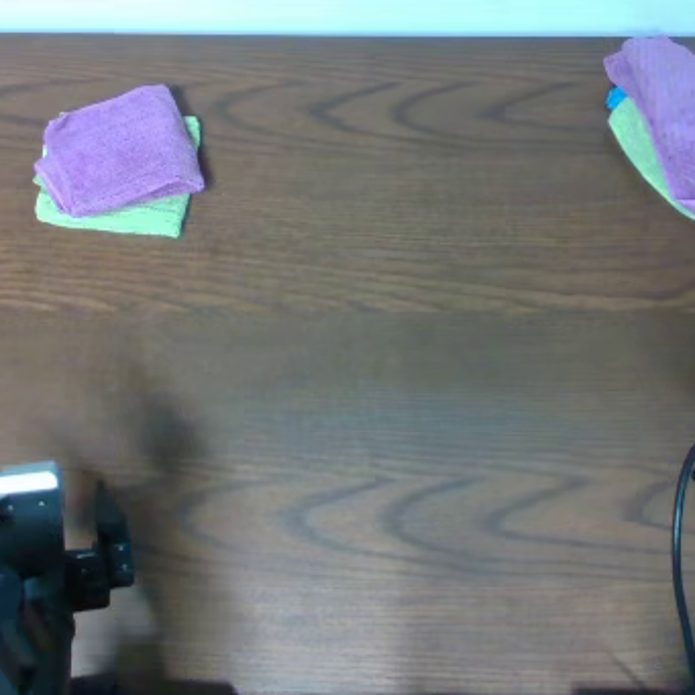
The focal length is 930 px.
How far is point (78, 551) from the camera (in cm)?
66.8
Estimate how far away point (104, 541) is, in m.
0.700
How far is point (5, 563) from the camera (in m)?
0.572
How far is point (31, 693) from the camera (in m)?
0.558
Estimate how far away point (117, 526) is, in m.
0.693
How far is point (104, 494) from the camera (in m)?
0.731
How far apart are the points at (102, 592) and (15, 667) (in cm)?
14.4
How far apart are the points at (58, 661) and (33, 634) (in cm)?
5.7
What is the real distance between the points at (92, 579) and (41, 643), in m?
0.109
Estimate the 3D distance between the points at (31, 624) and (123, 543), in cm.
14.3
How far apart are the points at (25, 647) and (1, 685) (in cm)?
2.7
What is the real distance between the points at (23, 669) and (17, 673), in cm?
1.1
